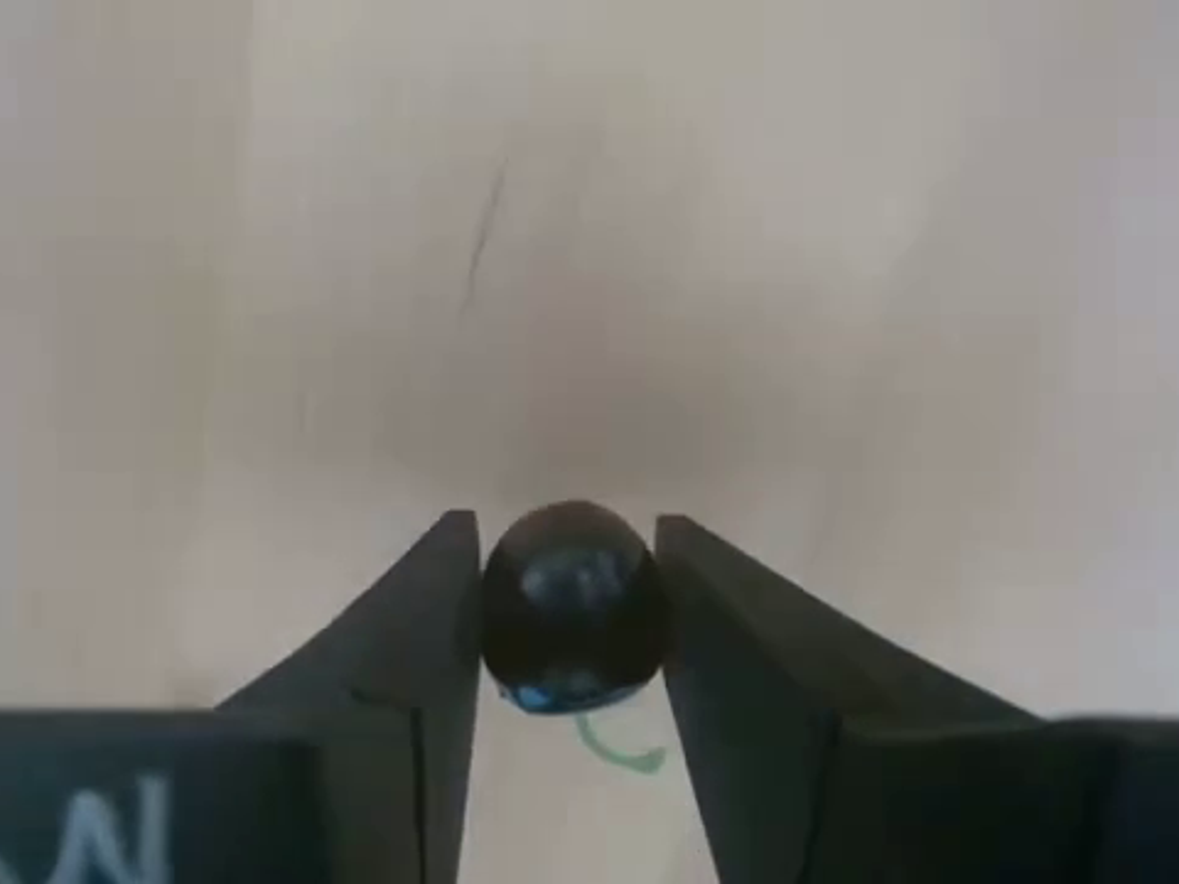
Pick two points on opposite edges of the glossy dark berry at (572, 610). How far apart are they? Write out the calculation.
Real size ~ 2.3 cm
Endpoints: (561, 505), (583, 707)
Apparent size = sqrt((583 - 561)**2 + (707 - 505)**2) = 203 px
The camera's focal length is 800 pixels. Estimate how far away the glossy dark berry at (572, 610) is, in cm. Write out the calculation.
Depth = focal length * real size / apparent size = 800 * 2.3 / 203 = 9.1 cm
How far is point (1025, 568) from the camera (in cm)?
12.3
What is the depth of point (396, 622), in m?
0.07
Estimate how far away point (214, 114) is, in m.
0.10
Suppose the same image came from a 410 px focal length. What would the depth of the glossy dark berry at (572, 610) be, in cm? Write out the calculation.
Depth = focal length * real size / apparent size = 410 * 2.3 / 203 = 4.6 cm
